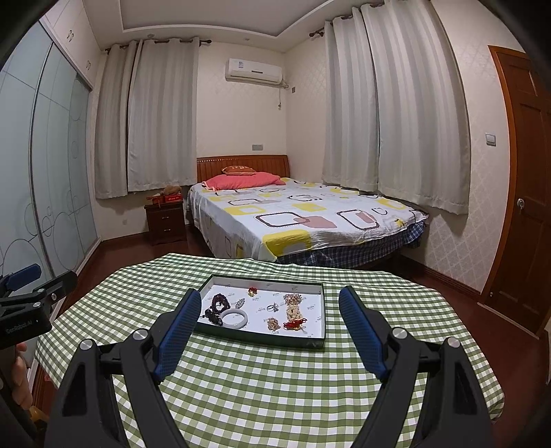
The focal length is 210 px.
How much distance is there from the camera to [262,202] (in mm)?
1530

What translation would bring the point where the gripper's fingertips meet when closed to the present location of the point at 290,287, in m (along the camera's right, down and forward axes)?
(0.060, 0.107, 0.456)

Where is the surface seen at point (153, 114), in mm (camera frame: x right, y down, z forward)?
(-1418, -1499, 1989)

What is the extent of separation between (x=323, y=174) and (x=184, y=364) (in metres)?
2.418

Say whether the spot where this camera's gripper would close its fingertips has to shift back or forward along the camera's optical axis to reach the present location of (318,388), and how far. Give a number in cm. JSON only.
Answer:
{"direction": "forward", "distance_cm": 16.6}

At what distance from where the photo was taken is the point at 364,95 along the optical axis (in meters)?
1.552

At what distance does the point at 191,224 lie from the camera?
263.4 cm

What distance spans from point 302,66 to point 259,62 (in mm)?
643

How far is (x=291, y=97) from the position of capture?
8.886 ft

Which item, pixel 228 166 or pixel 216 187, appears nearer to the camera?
pixel 216 187

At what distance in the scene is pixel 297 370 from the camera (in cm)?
34.1

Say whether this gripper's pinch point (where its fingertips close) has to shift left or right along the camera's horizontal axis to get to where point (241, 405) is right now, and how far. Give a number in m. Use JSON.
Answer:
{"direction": "left", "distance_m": 0.047}

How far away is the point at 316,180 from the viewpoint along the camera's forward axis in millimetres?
2676

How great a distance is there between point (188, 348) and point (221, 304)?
168 millimetres

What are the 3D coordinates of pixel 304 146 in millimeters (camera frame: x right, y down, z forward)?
(505, -1251, 2747)

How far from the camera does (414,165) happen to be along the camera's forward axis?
4.342ft

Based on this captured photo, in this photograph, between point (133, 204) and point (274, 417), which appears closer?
point (274, 417)

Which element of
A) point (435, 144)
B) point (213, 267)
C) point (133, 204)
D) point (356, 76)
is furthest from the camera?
point (133, 204)

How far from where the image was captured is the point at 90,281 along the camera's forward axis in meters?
1.420

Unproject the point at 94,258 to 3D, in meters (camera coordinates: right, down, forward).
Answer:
(-2.013, 0.253, 1.825)

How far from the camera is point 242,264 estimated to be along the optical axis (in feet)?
2.510

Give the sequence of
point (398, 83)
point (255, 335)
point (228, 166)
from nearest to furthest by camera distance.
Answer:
point (255, 335)
point (398, 83)
point (228, 166)

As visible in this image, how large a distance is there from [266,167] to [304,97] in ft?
3.970

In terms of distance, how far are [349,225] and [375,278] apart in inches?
18.28

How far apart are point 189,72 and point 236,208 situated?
2231mm

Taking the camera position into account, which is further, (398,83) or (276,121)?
(276,121)

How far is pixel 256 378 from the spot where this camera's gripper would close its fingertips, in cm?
29.8
